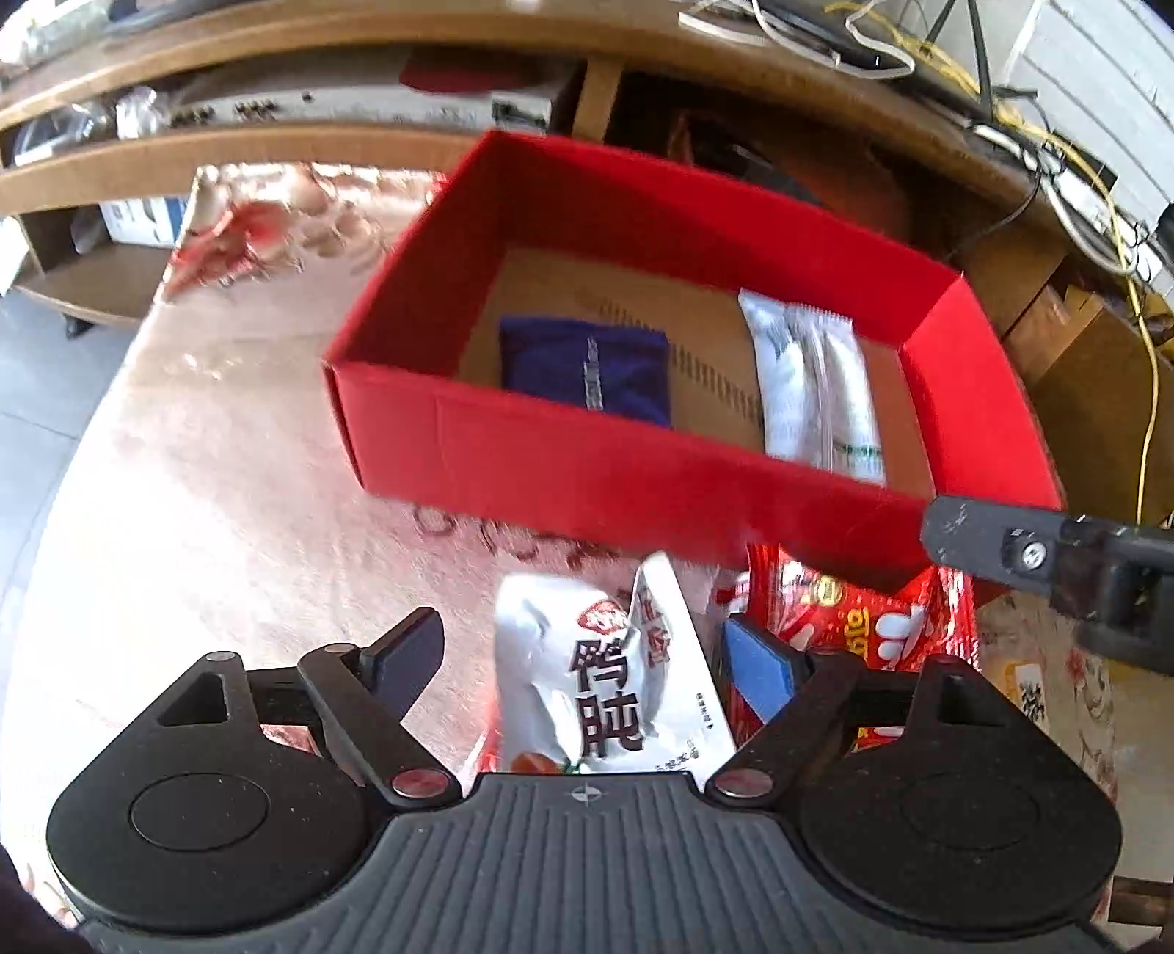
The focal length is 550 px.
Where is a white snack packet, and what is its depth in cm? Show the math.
Location: (601, 687)
Edge pixels: (497, 678), (707, 668)
Size in pixels = sqrt((707 - 497)^2 + (678 - 668)^2) = 210 px
Actual size ≈ 5.5 cm
Depth = focal length * actual size / size in pixels = 550 * 5.5 / 210 = 14.4 cm
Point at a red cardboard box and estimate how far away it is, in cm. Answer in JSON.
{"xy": [540, 227], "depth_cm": 27.6}
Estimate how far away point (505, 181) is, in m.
0.254
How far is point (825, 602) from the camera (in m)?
0.163
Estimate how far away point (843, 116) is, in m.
0.237
